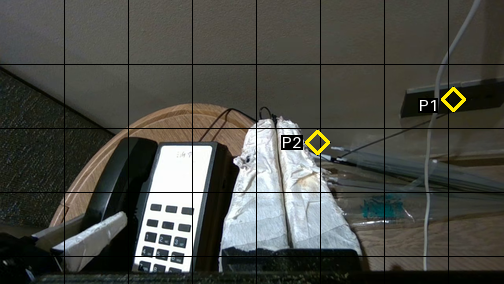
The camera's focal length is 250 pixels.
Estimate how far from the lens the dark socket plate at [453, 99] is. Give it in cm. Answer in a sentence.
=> That's 49.7 cm.
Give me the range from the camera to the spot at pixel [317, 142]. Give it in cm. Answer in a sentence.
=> Its depth is about 71.0 cm.
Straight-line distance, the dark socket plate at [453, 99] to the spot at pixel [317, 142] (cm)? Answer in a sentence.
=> The distance is about 31.5 cm.
